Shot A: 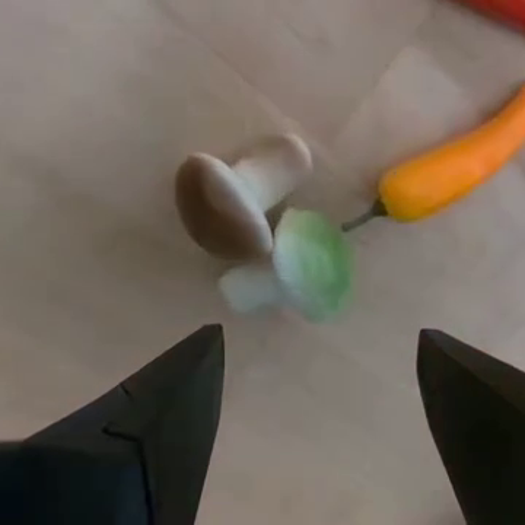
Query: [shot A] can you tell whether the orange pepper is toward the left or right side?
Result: right
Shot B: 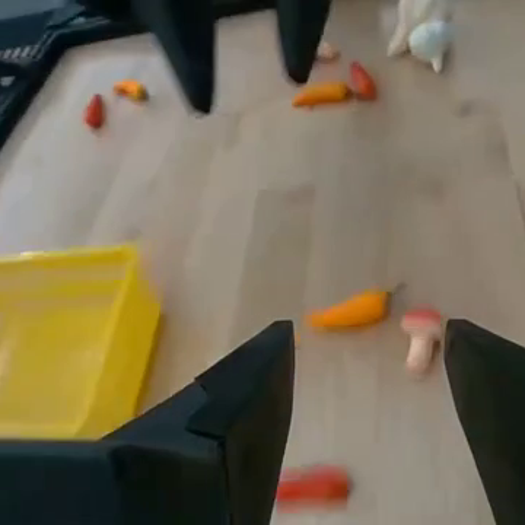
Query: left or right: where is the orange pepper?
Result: right
